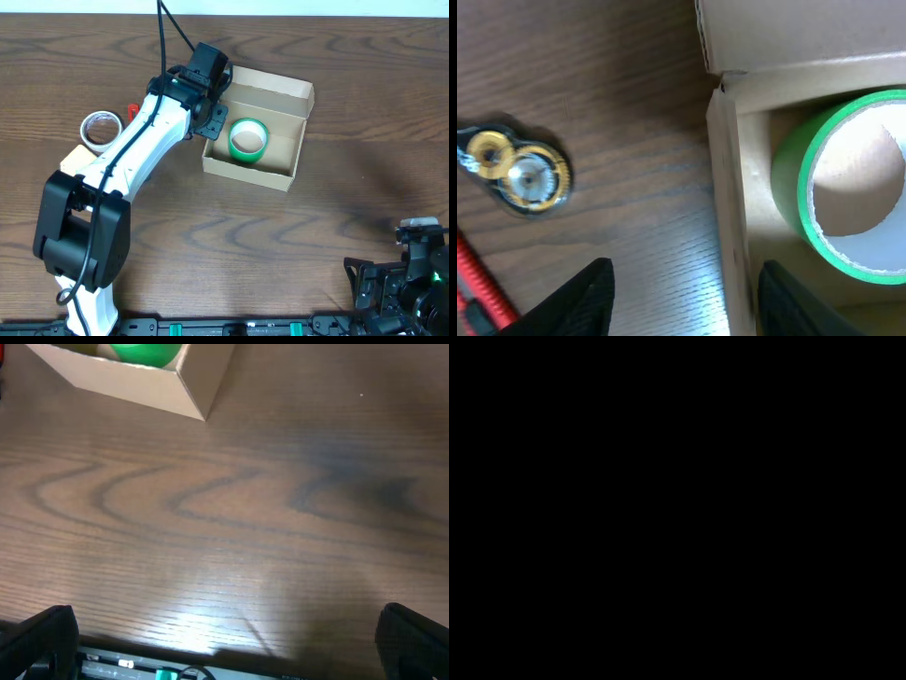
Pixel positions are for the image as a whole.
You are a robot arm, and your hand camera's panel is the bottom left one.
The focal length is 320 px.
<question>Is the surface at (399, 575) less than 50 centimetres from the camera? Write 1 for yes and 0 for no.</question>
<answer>1</answer>
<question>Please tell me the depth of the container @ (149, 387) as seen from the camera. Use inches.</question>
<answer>It's about 12.8 inches away.</answer>
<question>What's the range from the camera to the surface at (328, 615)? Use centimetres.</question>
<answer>Its depth is about 30.6 centimetres.</answer>
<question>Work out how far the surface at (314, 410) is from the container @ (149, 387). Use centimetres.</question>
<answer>About 17.7 centimetres.</answer>
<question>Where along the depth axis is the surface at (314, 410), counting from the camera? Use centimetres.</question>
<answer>34.6 centimetres, roughly.</answer>
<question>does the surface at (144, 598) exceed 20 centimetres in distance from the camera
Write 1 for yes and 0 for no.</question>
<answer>1</answer>
